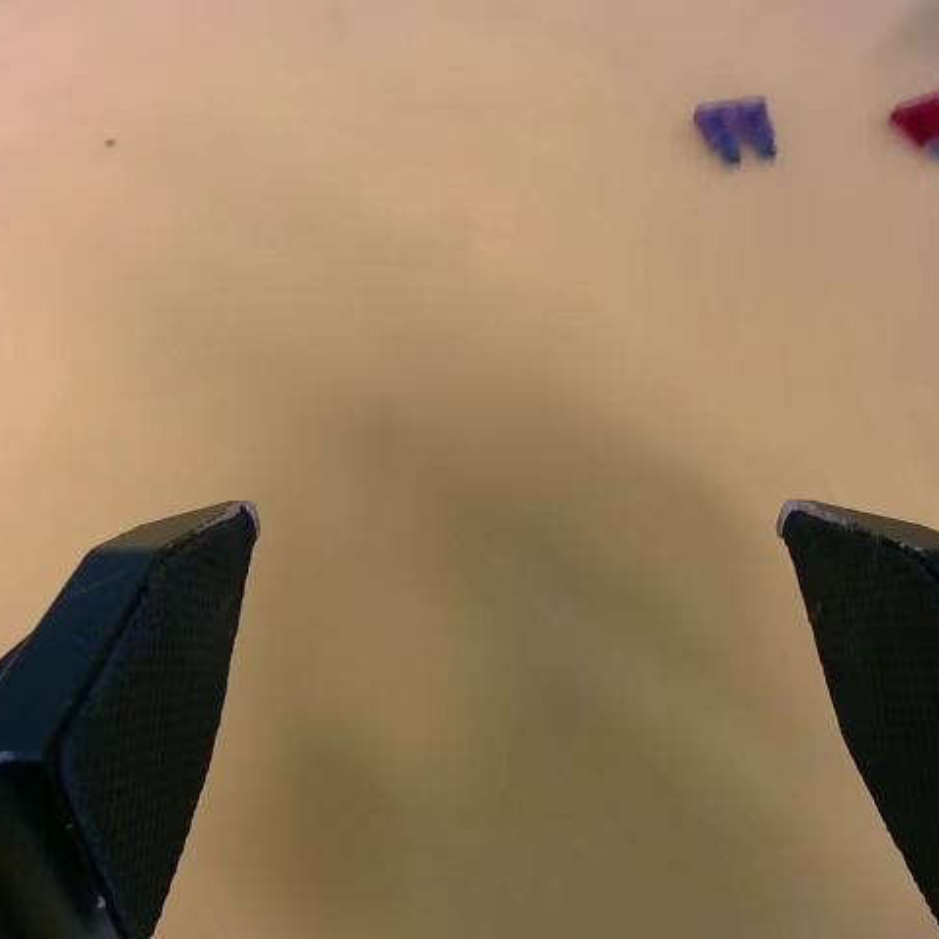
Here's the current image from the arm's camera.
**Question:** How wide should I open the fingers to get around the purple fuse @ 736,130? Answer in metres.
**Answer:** 0.019 m wide.

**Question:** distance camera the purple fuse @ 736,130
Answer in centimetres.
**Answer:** Around 20.2 cm.

